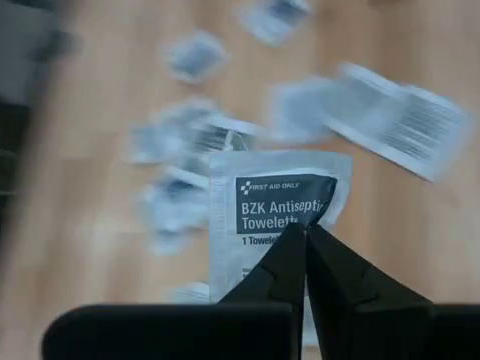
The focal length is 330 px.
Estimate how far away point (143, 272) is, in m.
0.273
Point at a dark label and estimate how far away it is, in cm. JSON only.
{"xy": [283, 199], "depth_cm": 11.0}
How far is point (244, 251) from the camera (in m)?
0.111
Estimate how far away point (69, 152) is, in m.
0.343
